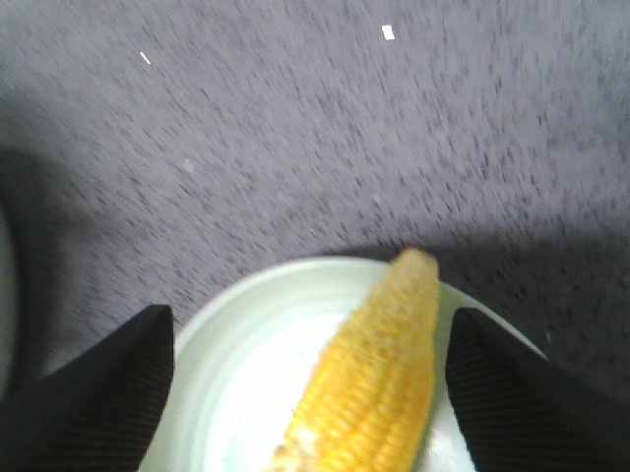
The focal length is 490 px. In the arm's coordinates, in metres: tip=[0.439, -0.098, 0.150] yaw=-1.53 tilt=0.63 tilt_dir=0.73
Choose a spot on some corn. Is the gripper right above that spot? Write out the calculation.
Corn: pixel (361, 412)
Where the gripper would land: (367, 326)
Error right in the image ≈ 0.000 m
Error up in the image ≈ -0.025 m
Image right, in the arm's axes = (cos(yaw), sin(yaw)) = (cos(-1.53), sin(-1.53)) = (0.041, -0.999)
Image up, in the arm's axes = (-sin(yaw), cos(yaw)) = (0.999, 0.041)
Move = error right × image right + error up × image up = 0.000 × (0.041, -0.999) + (-0.025) × (0.999, 0.041) = (-0.025, -0.001) m
Goal = tip + move = (0.439, -0.098) + (-0.025, -0.001) = (0.414, -0.099) m
Distance to move = √((-0.025)² + (-0.001)²) = 0.025 m
Lined up (within 0.02 m)? 0.025 ≥ 0.02, so no
